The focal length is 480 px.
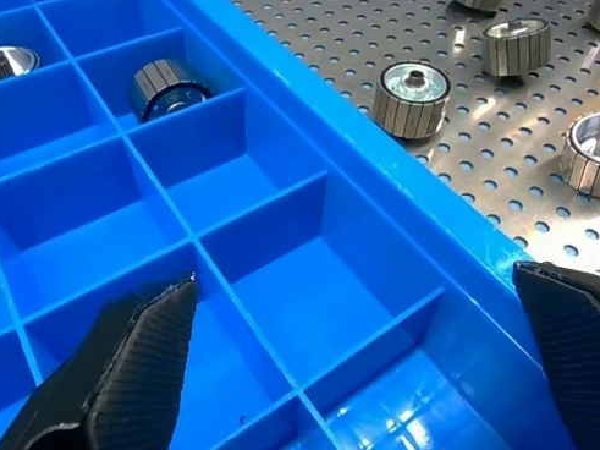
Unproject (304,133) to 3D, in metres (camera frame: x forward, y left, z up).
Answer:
(0.160, -0.002, 0.030)

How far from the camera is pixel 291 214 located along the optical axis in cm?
16.2

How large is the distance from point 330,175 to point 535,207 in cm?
11.8

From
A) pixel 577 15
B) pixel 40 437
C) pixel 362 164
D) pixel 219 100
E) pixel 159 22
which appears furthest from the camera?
pixel 577 15

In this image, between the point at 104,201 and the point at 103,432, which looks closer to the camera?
the point at 103,432

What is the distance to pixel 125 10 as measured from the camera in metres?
0.24

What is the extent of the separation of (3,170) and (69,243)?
0.167 ft

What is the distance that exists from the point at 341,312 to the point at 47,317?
91mm

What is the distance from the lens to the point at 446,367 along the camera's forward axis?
15.1 cm

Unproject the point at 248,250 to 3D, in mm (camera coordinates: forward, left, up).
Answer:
(162, 17, -9)

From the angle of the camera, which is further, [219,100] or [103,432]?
[219,100]

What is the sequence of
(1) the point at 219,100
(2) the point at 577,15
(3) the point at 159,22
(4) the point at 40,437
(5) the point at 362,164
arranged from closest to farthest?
(4) the point at 40,437 → (5) the point at 362,164 → (1) the point at 219,100 → (3) the point at 159,22 → (2) the point at 577,15

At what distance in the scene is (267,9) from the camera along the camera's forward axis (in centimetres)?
32.1

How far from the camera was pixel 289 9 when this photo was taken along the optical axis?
1.052 feet

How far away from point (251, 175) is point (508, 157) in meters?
0.13

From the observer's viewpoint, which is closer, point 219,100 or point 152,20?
point 219,100

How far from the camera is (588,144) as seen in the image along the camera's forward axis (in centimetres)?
22.2

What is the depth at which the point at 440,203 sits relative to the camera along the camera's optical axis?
0.12 m

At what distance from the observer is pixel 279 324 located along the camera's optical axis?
164 mm

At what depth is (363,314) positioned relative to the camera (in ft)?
0.55

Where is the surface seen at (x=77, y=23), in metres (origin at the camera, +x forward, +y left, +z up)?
(0.227, 0.106, 0.096)

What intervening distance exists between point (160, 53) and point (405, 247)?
14.3 cm

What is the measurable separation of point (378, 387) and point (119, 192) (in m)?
0.12
